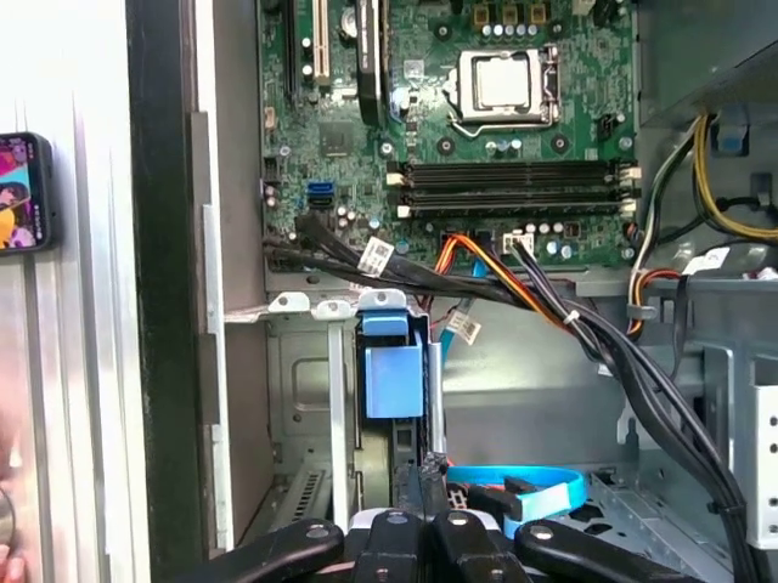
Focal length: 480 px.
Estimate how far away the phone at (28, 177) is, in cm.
31.6
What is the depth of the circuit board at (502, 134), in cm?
31.8
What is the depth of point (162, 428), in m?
0.161
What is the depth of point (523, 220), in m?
0.311
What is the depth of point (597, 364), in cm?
33.9
